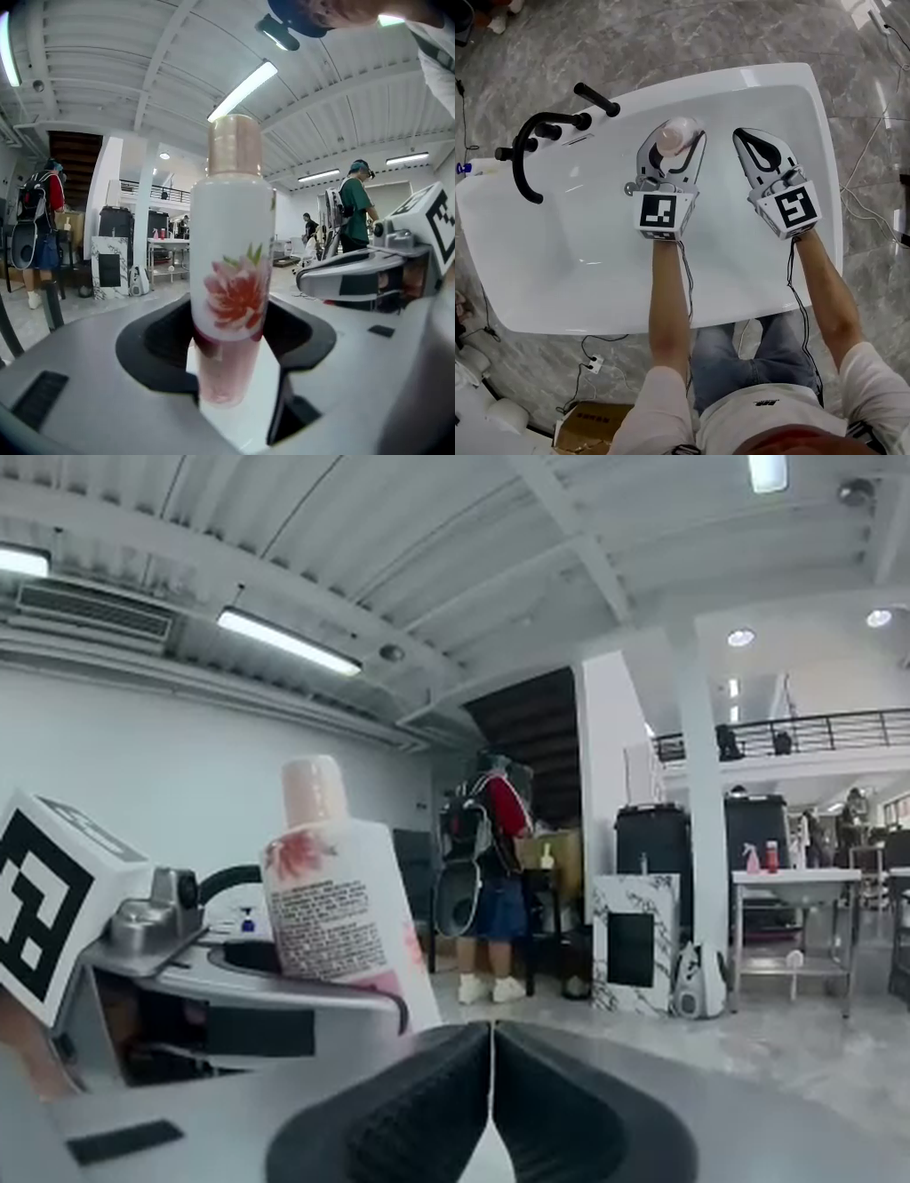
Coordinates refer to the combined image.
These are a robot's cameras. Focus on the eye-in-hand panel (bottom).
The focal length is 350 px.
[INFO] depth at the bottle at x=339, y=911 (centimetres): 15
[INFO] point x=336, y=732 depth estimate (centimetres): 433
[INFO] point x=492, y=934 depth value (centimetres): 211
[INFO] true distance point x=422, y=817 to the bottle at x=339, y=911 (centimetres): 516
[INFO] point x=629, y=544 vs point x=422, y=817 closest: point x=629, y=544
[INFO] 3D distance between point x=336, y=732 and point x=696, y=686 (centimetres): 386
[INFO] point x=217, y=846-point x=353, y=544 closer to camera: point x=353, y=544
